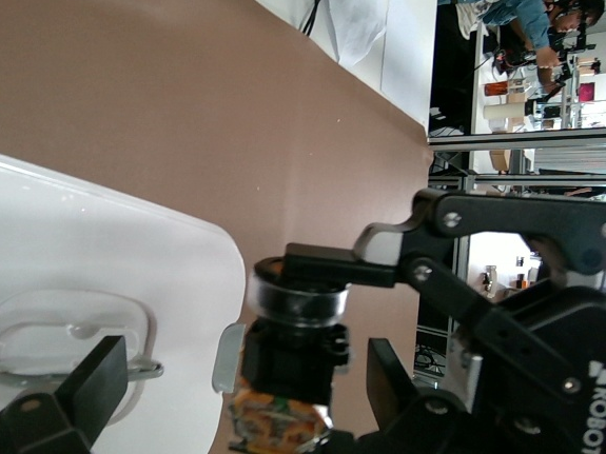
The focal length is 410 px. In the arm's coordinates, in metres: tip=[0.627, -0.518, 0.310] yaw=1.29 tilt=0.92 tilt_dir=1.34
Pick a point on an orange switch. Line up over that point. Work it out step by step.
Orange switch: at (290, 359)
Going straight down, the gripper lands at: (58, 298)
Error right in the picture ≈ 0.037 m
Error up in the picture ≈ -0.014 m
Picture right, in the arm's axes = (cos(yaw), sin(yaw)) = (cos(1.29), sin(1.29)) = (0.277, 0.961)
Picture up, in the arm's axes = (-sin(yaw), cos(yaw)) = (-0.961, 0.277)
Move = error right × picture right + error up × picture up = 0.037 × (0.277, 0.961) + (-0.014) × (-0.961, 0.277) = (0.024, 0.032) m
Target = tip + move = (0.627, -0.518) + (0.024, 0.032) = (0.651, -0.486) m
Distance to move = √(0.024² + 0.032²) = 0.040 m
Lined up already (within 0.02 m)? 0.040 ≥ 0.02, so no
